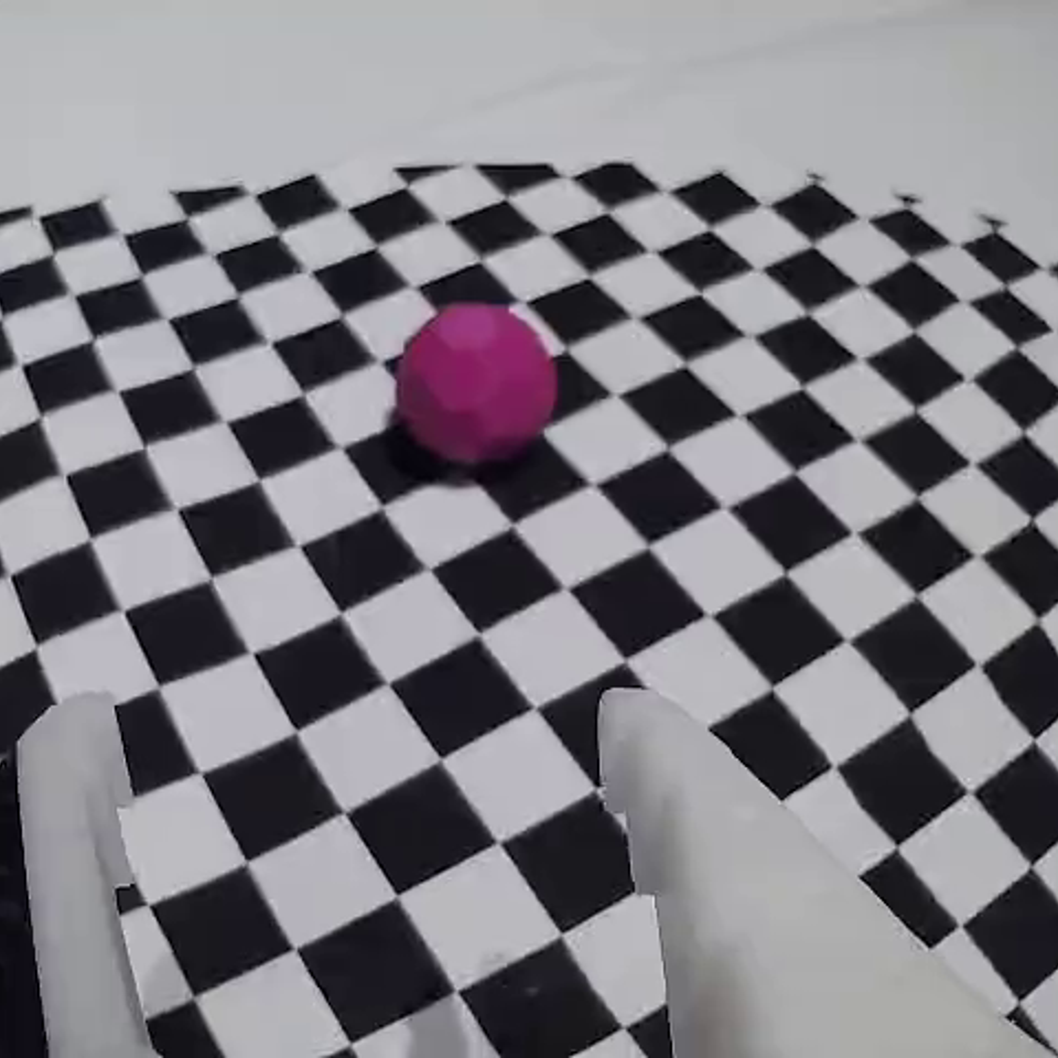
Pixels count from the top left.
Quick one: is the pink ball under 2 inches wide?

yes

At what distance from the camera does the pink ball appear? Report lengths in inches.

Looks like 9.5 inches.

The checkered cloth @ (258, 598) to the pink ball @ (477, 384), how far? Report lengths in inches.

My estimate is 2.4 inches.

